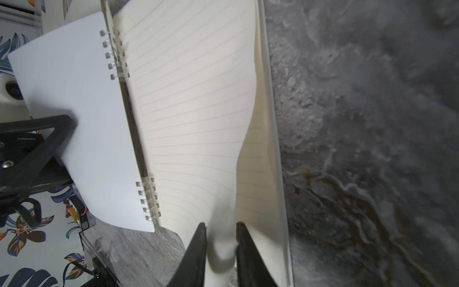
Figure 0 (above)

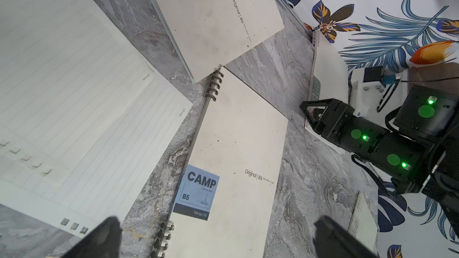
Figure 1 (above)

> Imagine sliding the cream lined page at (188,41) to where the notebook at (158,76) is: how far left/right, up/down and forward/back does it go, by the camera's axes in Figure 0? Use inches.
left 1.2, down 0.4, forward 1.0
